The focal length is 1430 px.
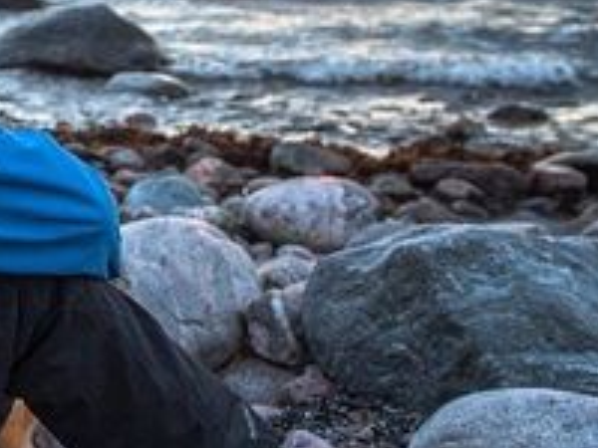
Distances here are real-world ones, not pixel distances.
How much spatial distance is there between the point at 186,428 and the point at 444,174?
8.22 meters

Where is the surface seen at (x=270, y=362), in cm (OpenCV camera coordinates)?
(-13, 61, 631)

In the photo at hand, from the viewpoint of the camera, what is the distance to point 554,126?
14.4 meters

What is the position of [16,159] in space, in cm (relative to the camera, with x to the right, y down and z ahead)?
(-54, -12, 273)

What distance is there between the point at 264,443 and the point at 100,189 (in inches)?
32.0

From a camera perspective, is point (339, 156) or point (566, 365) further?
point (339, 156)

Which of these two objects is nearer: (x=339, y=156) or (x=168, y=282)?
(x=168, y=282)

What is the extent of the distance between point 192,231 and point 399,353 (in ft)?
3.70

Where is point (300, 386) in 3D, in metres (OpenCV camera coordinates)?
(0.00, 0.68, 6.04)

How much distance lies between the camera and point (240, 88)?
1637 cm

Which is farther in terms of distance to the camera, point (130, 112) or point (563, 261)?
point (130, 112)

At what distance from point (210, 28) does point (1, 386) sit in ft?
62.7

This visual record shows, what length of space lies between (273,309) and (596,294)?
1.34m

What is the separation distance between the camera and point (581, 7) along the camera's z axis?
25.7m

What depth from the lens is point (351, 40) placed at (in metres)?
20.4

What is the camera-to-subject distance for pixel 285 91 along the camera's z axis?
639 inches

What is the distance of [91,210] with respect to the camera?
9.50ft

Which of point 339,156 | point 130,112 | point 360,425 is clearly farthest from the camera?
point 130,112

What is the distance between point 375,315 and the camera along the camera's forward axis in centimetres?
609

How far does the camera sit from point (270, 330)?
629 cm

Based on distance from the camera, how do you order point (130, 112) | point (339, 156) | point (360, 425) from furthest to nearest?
point (130, 112) > point (339, 156) > point (360, 425)

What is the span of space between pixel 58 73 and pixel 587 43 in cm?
753

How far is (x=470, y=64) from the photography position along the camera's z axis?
1771 centimetres
